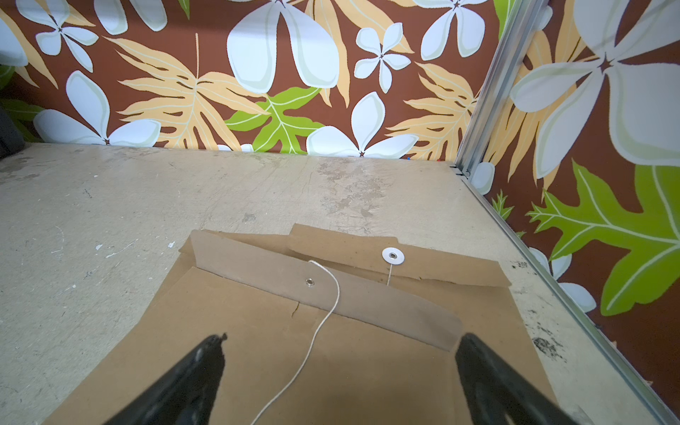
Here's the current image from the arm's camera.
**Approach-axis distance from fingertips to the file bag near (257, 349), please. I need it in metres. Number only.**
0.057

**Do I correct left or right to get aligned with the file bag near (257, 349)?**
left

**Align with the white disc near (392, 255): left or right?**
right

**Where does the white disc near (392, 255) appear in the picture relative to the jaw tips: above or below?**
above

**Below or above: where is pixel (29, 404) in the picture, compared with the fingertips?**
below

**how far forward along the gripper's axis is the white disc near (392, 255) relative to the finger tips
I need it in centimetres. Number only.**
15.7

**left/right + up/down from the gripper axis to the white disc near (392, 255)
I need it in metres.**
right: 0.058; down: 0.072

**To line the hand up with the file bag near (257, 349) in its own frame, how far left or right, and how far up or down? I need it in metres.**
left: 0.063; down: 0.081

